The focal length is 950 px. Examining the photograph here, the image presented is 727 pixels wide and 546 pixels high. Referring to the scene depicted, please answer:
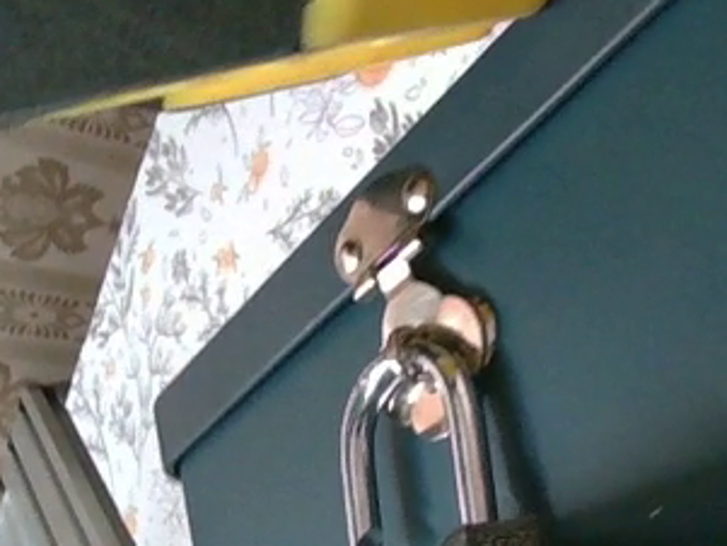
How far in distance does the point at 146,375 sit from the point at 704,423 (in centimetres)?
44.6

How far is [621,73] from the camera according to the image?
110mm

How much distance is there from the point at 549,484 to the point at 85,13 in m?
0.070

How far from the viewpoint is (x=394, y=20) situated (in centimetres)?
10.1

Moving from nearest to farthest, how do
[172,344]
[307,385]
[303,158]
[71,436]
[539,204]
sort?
[539,204] < [307,385] < [303,158] < [172,344] < [71,436]

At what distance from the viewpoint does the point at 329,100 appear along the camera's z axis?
0.408 m

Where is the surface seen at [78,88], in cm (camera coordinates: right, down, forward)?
(-2.7, -1.7, 9.6)

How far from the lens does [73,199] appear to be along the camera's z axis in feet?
2.077

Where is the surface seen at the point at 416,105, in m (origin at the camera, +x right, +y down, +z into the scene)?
(0.021, -0.062, 0.358)

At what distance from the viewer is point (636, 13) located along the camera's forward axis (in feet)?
0.354

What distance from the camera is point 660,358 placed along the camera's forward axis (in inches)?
3.97

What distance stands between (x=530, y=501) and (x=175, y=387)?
0.090m

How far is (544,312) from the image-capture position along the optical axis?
0.376 ft

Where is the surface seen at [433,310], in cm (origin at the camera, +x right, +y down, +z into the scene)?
(0.9, 0.5, 12.5)

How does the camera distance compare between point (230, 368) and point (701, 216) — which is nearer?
point (701, 216)

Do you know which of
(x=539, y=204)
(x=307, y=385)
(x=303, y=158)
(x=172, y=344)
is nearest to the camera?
(x=539, y=204)

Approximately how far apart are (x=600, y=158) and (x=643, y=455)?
0.116 feet

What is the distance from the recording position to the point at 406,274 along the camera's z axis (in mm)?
131

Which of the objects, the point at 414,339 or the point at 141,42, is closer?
the point at 141,42

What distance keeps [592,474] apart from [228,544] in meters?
0.079

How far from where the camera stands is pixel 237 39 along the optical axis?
96 millimetres

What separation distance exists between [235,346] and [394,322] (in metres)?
0.045
